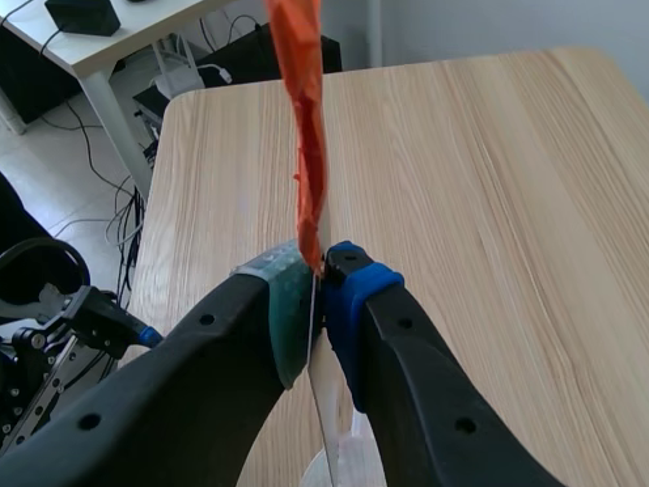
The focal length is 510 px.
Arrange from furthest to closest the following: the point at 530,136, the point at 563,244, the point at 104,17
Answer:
the point at 104,17 > the point at 530,136 > the point at 563,244

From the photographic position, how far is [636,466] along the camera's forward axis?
13.88 inches

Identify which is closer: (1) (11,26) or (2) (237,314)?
(2) (237,314)

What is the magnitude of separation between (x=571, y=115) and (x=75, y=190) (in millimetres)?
1709

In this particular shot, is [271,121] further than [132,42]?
No

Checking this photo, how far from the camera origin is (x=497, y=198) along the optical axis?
0.539 meters

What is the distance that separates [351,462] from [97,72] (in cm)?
75.8

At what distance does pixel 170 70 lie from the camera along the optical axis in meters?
1.319

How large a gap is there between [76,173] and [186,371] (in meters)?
2.056

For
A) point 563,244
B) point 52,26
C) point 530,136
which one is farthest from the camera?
point 52,26

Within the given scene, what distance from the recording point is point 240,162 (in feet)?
2.047

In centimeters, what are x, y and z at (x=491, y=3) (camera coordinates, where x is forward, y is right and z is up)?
(111.0, 37.0, 53.5)

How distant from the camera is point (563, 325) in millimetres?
434

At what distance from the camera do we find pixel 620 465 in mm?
355

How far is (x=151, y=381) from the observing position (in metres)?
0.074

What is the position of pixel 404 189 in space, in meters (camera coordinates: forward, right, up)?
(0.565, 0.090, 0.060)

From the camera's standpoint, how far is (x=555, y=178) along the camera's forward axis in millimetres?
548

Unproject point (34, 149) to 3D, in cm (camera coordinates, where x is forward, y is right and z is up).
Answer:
(203.4, -109.6, 35.5)

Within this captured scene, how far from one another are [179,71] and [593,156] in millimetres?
1041

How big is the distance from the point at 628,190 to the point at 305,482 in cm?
44.0

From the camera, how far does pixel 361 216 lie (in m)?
0.545

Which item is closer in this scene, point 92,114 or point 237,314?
point 237,314
